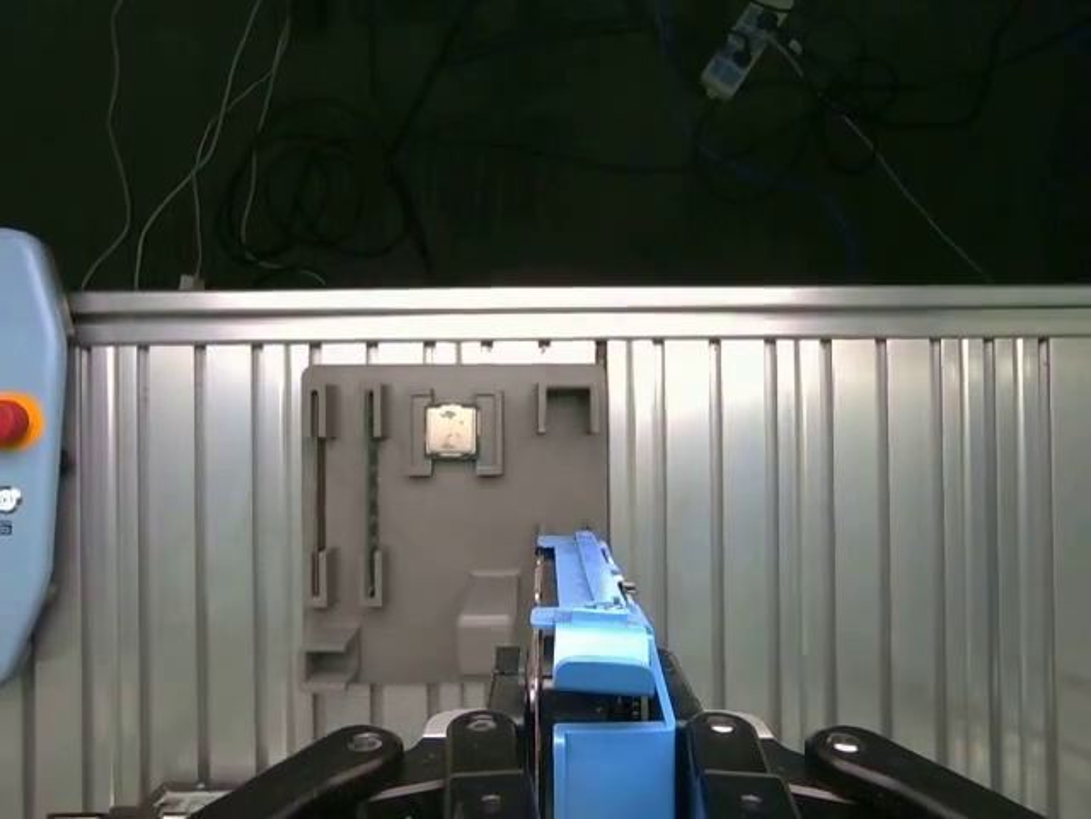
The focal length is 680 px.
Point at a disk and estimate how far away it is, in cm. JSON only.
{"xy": [597, 656], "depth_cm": 12.7}
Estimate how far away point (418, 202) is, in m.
1.301
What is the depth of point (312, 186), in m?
1.299
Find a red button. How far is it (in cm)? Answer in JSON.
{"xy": [14, 422], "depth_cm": 41.2}
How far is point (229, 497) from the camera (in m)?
0.464
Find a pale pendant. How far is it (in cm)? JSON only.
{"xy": [19, 514], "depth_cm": 42.5}
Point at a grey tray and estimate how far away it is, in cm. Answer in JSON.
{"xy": [531, 487], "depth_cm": 46.1}
